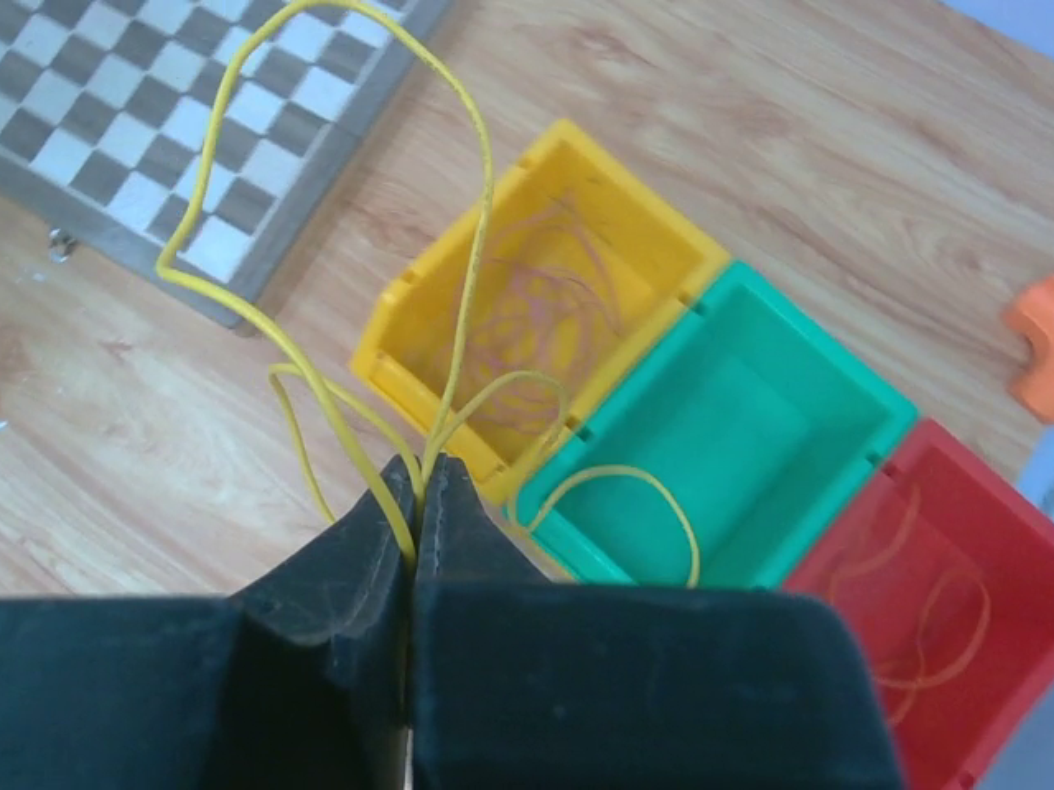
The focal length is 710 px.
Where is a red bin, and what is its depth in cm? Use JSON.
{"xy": [974, 596], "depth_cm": 39.7}
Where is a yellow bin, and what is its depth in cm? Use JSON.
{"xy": [600, 262], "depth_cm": 44.6}
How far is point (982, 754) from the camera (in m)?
0.326
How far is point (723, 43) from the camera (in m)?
0.471
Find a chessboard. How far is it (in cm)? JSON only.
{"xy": [53, 94], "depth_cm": 45.6}
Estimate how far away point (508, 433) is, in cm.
43.0
